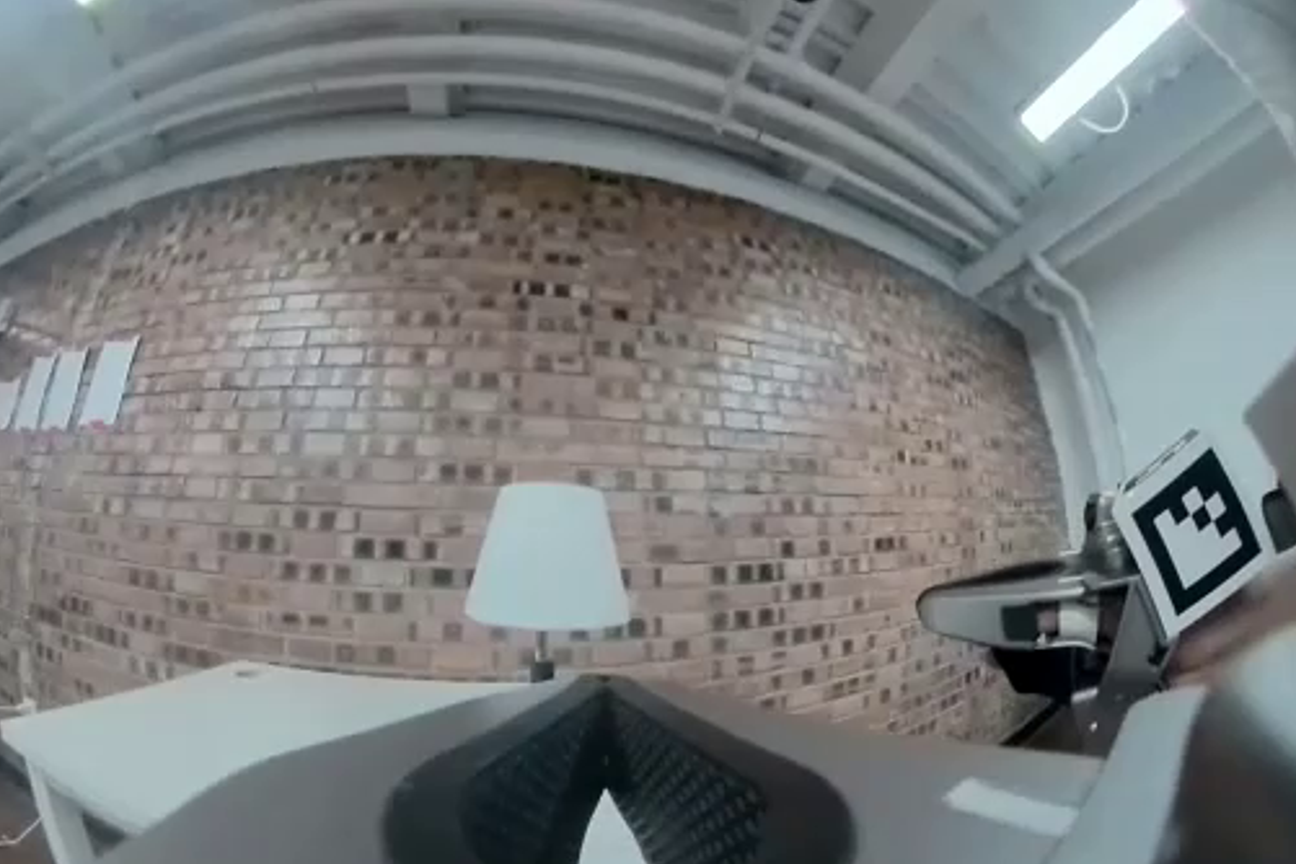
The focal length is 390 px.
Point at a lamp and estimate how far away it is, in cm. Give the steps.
Pixel: (544, 570)
Edges: (474, 582), (622, 582)
Span in the image = 622 − 474 = 148 px
True span ≈ 18.0 cm
Distance from the camera = focal length × true span ÷ span in the image = 390 × 18.0 ÷ 148 = 47.4 cm
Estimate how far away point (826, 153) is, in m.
1.239
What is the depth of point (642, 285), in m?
1.108
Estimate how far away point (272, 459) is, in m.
0.806
